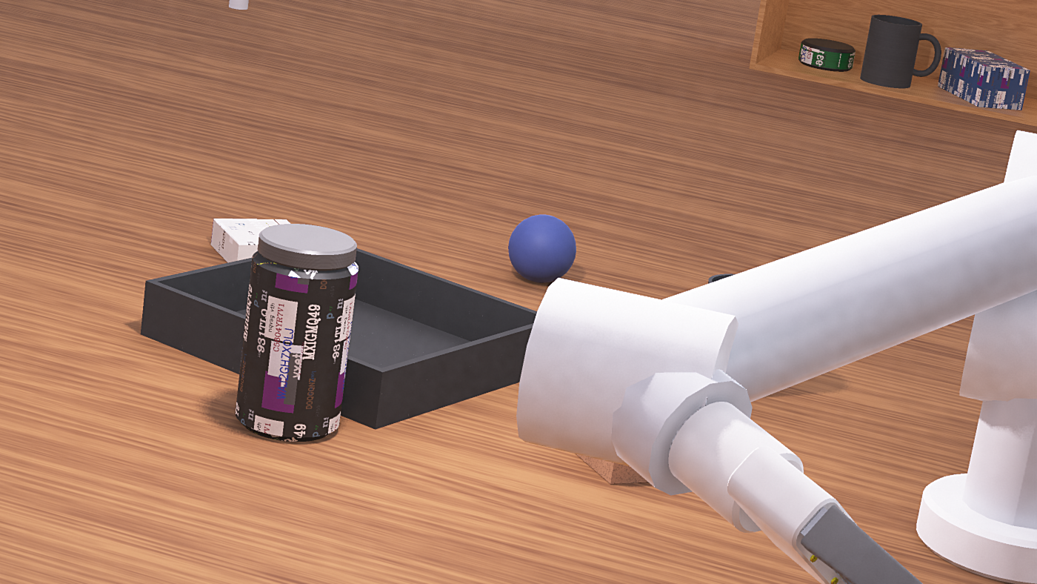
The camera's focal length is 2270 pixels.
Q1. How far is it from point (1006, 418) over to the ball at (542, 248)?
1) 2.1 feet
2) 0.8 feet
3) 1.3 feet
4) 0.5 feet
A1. 1) 2.1 feet

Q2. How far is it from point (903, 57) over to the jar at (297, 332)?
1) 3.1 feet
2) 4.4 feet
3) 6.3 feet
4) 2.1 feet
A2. 3) 6.3 feet

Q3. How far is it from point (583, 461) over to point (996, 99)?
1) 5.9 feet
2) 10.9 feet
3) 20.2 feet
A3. 1) 5.9 feet

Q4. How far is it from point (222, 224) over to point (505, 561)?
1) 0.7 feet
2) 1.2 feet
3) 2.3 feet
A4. 3) 2.3 feet

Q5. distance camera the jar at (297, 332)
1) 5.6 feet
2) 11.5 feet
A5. 1) 5.6 feet

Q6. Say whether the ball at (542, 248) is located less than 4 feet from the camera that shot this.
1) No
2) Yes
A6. 1) No

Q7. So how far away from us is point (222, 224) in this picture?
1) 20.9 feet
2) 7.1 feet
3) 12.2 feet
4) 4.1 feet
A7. 2) 7.1 feet

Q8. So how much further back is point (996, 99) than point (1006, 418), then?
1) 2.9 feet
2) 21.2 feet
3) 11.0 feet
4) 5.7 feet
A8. 4) 5.7 feet

